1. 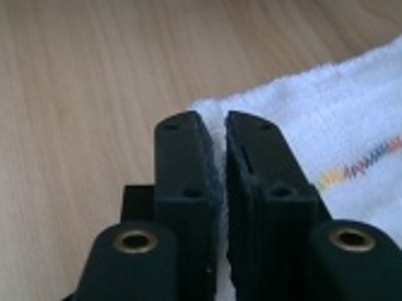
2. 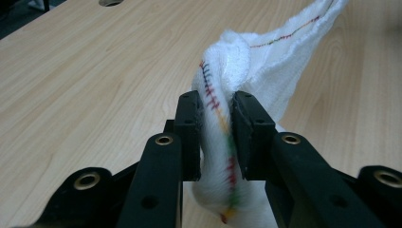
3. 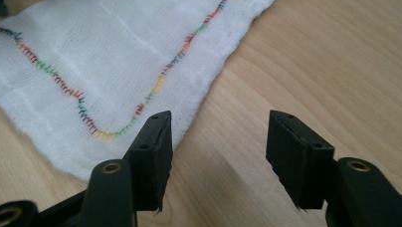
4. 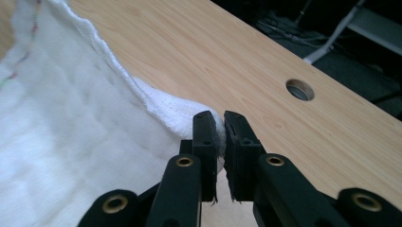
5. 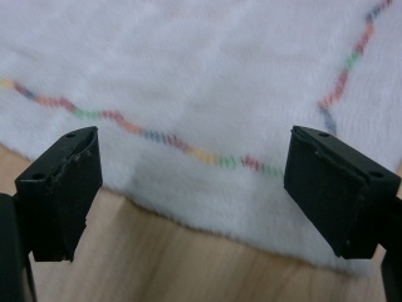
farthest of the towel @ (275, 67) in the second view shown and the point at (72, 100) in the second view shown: The point at (72, 100) in the second view shown.
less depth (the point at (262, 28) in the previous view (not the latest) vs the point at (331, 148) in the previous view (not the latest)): The point at (331, 148) in the previous view (not the latest).
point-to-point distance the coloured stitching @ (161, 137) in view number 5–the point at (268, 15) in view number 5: 90mm.
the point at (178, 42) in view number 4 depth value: 351mm.
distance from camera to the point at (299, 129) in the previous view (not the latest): 283mm.
